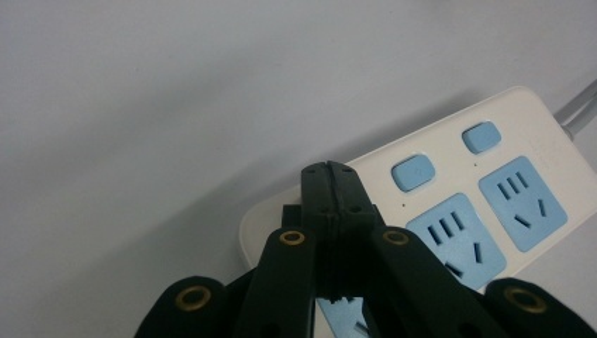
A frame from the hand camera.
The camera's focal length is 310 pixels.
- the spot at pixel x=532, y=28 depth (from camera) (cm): 21.6
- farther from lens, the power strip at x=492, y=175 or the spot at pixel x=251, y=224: power strip at x=492, y=175
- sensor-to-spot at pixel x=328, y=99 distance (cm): 16.2
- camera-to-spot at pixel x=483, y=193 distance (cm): 12.9
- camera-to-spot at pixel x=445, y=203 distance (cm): 12.3
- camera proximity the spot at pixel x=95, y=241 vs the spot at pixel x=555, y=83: spot at pixel x=95, y=241
